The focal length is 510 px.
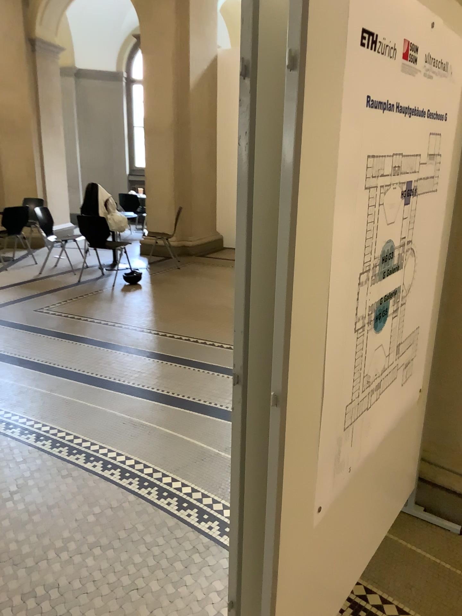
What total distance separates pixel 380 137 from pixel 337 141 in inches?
9.3

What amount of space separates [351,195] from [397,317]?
22.8 inches

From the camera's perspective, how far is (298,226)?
2.99ft

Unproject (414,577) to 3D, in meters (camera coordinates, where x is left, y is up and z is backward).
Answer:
(-0.68, -1.01, -1.91)

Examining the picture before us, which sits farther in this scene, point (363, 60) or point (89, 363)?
point (89, 363)

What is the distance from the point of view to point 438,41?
1.43 metres

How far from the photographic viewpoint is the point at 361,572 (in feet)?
6.07

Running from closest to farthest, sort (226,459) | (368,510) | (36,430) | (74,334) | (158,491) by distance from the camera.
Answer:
(368,510) → (158,491) → (226,459) → (36,430) → (74,334)

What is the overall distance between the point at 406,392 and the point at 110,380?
2254mm

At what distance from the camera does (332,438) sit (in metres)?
1.28

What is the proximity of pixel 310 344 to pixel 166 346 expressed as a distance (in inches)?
125

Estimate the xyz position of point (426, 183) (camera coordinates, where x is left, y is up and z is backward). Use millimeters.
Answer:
(-594, 378, -1573)

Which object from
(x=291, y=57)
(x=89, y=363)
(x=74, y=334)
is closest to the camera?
(x=291, y=57)

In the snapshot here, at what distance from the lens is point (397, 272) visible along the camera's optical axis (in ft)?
4.83

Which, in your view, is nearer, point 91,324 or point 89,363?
point 89,363

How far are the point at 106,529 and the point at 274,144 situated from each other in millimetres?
1780

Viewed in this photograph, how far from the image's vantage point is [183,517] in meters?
2.20

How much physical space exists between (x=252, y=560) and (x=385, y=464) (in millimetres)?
704

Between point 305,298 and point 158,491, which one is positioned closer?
point 305,298

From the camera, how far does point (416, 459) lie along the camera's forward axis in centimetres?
222

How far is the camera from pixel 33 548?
2.03m

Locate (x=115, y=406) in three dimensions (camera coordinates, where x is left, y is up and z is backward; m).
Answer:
(0.72, -0.62, -3.17)

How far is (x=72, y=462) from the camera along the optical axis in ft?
8.49
